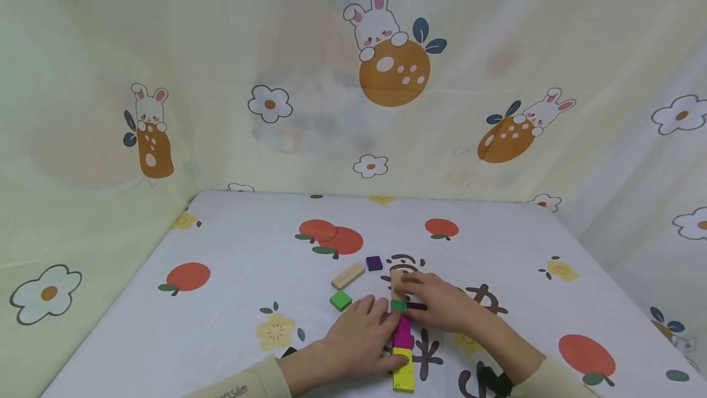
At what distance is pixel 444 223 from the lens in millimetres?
709

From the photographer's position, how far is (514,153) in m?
0.682

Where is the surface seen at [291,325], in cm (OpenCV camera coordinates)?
(-8.8, 24.6, 47.7)

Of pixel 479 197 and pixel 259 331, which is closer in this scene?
pixel 259 331

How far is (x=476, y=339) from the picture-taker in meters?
0.376

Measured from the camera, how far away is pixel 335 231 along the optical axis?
0.670 meters

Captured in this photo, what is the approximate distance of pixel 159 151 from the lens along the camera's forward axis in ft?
1.897

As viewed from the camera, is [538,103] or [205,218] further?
[205,218]

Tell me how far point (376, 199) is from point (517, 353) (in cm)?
50.0

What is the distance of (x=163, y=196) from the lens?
61.3 cm

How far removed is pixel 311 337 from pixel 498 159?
2.071ft

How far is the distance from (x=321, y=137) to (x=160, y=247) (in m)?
0.456

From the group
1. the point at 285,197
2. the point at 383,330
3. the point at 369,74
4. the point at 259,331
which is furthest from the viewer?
the point at 285,197

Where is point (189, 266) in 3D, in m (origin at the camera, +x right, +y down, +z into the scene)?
(-0.319, 0.157, 0.571)

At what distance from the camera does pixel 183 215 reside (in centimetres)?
69.5

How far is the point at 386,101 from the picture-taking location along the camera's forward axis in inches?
22.00

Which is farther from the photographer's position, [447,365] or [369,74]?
[369,74]

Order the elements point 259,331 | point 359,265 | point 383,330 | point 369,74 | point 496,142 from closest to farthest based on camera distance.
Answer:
point 383,330, point 259,331, point 369,74, point 359,265, point 496,142

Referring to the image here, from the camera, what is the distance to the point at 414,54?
487 mm

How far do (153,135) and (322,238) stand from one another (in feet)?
1.433

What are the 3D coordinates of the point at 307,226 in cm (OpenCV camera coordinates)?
(-8.6, 7.7, 67.9)

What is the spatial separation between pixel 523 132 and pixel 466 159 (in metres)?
0.136

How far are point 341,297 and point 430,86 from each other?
1.598ft
